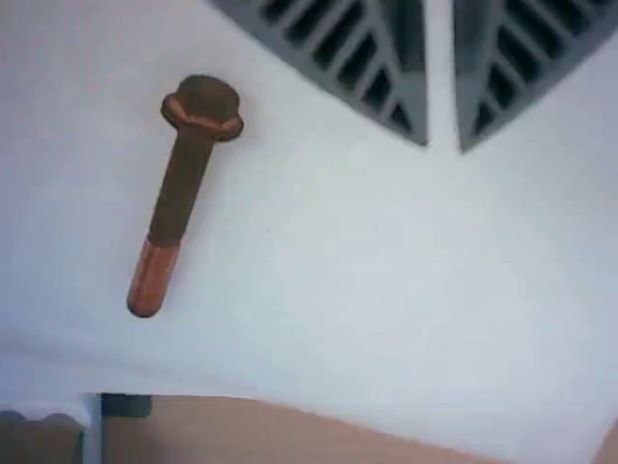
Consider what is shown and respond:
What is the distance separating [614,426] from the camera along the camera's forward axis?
17.8 cm

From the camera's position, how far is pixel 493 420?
0.186m

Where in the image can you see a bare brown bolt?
(184, 193)

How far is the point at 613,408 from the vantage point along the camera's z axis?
0.590ft
